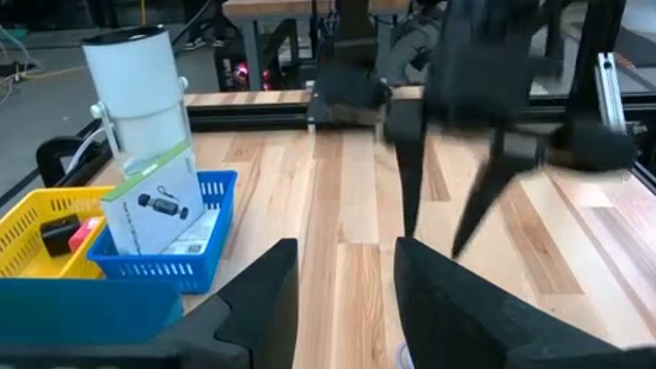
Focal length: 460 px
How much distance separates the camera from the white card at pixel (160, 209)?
17.8 inches

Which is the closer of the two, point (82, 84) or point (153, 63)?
point (153, 63)

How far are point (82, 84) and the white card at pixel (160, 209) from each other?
162.7 inches

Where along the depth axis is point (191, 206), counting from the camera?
19.6 inches

